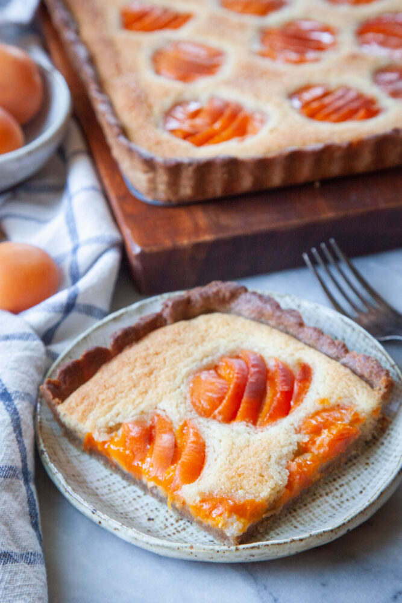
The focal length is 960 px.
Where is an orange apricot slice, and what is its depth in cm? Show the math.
Position in the image: (212, 121)
Opposite edges: (164, 121), (264, 121)
Size in pixels = 264 - 164 = 100 px
Physical size ~ 4.6 cm
Depth = focal length * physical size / size in pixels = 960 * 4.6 / 100 = 44.2 cm
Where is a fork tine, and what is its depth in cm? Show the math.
Position in the image: (359, 277)
Opposite edges: (329, 239), (392, 310)
Size in pixels = sqrt((392 - 329)**2 + (310 - 239)**2) = 95 px
Physical size ~ 4.1 cm
Depth = focal length * physical size / size in pixels = 960 * 4.1 / 95 = 41.4 cm
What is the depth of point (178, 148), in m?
0.428
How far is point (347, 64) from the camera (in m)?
0.478
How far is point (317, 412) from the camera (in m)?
0.342
